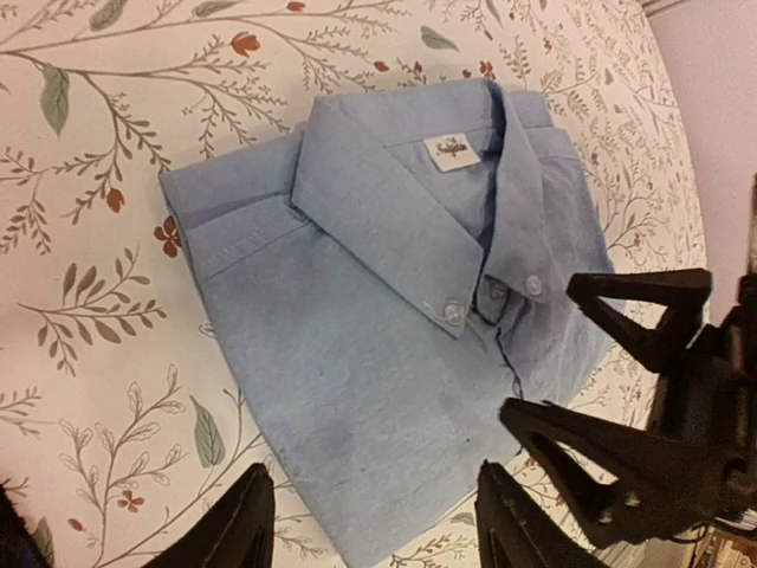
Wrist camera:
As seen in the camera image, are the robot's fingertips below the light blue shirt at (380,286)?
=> Yep
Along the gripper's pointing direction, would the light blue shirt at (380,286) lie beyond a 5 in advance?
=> Nope
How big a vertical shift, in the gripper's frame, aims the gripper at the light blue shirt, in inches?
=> 0.4 in up
